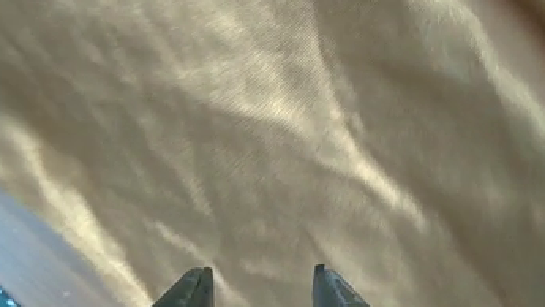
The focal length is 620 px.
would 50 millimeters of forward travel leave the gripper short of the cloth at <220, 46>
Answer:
yes
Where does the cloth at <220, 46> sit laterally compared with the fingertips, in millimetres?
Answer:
13 left
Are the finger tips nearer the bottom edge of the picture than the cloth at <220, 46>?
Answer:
yes
